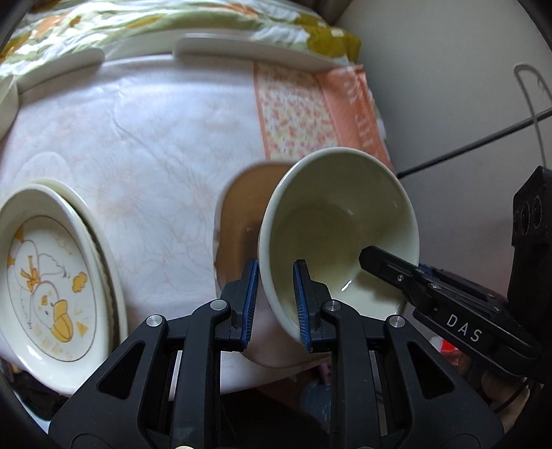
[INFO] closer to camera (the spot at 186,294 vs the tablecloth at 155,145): spot at 186,294
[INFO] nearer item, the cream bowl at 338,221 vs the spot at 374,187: spot at 374,187
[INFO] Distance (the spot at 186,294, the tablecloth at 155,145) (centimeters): 13.2
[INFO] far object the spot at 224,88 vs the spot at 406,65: spot at 406,65
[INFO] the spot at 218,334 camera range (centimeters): 6.4
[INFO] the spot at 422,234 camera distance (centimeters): 61.4
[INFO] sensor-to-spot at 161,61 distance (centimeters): 18.8
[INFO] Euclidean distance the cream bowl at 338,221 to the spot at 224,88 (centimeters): 19.2
